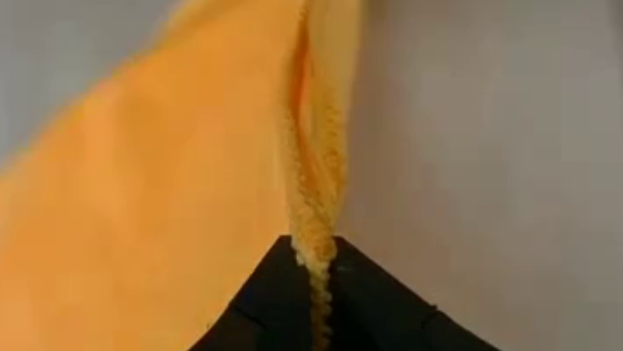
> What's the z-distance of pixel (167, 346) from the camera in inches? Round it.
8
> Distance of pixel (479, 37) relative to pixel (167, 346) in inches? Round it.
6
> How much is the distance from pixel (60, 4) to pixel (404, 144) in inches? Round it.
8
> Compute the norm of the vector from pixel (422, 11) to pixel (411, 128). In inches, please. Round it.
2
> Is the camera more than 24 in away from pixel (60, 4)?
No.
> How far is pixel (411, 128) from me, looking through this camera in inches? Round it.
8
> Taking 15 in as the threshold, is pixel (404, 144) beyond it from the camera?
No.
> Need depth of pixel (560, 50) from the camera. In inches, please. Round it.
8
